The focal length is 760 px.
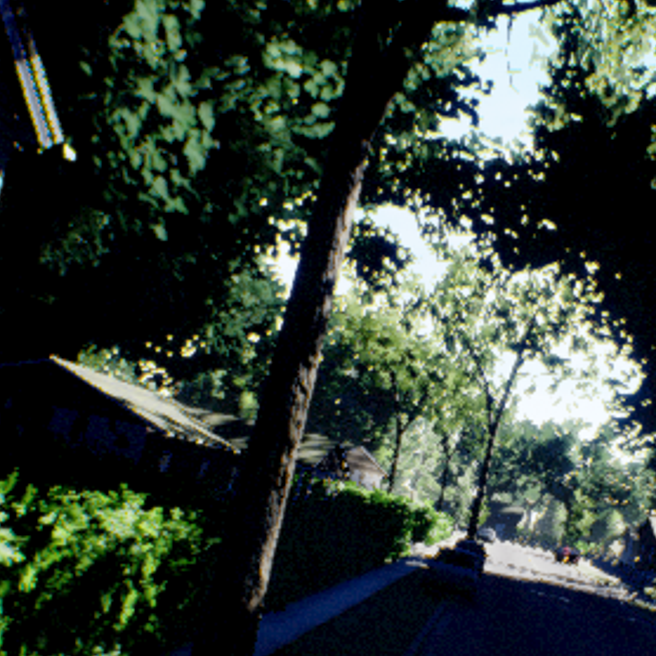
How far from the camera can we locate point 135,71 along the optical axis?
51.4ft

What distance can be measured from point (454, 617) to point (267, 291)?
1659 inches

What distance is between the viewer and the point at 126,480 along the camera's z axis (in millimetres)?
23766

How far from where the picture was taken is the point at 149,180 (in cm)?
1695

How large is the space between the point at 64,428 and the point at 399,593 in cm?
2182

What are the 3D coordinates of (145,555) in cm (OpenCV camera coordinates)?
(-232, 308, 1024)

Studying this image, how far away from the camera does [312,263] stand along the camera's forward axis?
7.72 m

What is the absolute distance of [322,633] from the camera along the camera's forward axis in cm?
1461

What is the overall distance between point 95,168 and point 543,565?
176ft

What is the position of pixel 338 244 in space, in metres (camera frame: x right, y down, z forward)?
(0.19, -0.75, 7.85)

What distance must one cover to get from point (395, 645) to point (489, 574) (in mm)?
25886

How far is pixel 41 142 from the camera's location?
12028 millimetres

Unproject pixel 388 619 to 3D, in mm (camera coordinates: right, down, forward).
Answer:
(1489, 7195, 17679)

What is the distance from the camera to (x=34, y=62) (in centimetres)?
1156

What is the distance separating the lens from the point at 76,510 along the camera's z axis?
877 centimetres

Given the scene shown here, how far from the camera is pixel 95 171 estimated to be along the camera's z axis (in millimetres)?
17127
